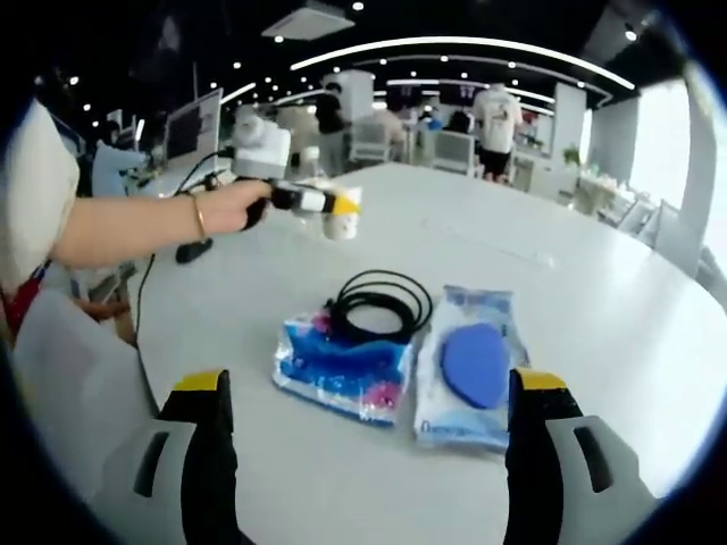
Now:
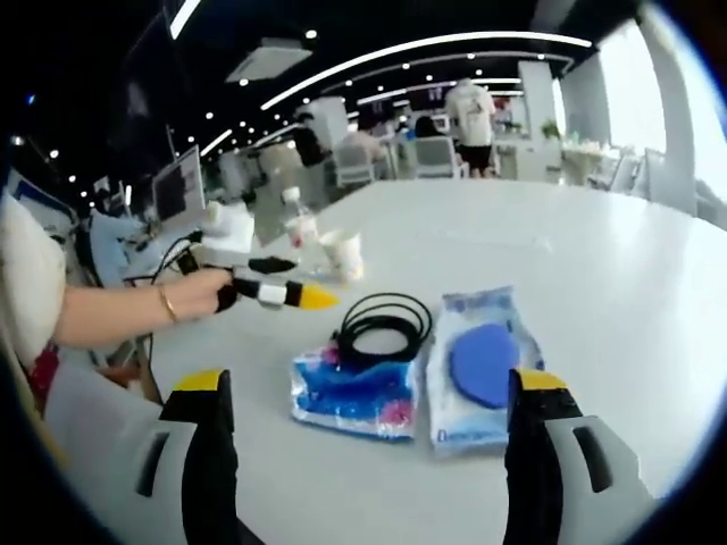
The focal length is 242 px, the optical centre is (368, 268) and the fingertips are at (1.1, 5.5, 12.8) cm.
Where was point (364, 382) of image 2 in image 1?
[354, 357]
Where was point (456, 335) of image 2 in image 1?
[451, 327]
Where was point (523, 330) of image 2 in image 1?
[516, 337]
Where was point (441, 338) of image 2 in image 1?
[437, 328]
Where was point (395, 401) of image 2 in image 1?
[383, 382]
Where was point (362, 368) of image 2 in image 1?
[354, 343]
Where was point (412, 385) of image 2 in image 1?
[405, 369]
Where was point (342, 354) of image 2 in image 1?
[334, 325]
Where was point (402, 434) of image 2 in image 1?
[385, 418]
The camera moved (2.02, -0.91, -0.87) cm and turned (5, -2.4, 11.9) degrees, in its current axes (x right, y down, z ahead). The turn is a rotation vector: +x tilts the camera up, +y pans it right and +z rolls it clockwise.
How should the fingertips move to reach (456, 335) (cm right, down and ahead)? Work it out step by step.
Match in image 1: (451, 327)
Lens distortion: small
Without the rotation = (451, 327) rotated by (-5, 2.4, -11.9) degrees = (478, 331)
Disparity in x = 478 − 456 = 22 px
Pixels from centre = 478 − 368 = 110 px
Depth = (focal length × move right − pixels from centre × move ahead) ÷ disparity = (242 × 2.02 − 110 × (-0.87)) ÷ 22 = (488.84 − (-95.7)) ÷ 22 = 584.54 ÷ 22 = 26.6 cm
Right of the camera ≈ 10.5 cm
Down from the camera ≈ 8.0 cm
Offset = (right, down, depth) − fingertips = (10.5, 8.0, 26.6) − (1.1, 5.5, 12.8) = (9.4, 2.5, 13.8) cm
Is that point where the fingertips would close? no
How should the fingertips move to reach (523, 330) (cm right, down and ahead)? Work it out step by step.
Match in image 1: (516, 337)
Lens distortion: too large to triangulate
Estimated depth ≈ 23.6 cm
Right of the camera ≈ 18.3 cm
Down from the camera ≈ 7.4 cm
Offset = (right, down, depth) − fingertips = (18.3, 7.4, 23.6) − (1.1, 5.5, 12.8) = (17.2, 1.9, 10.8) cm
Is that point where the fingertips would close? no
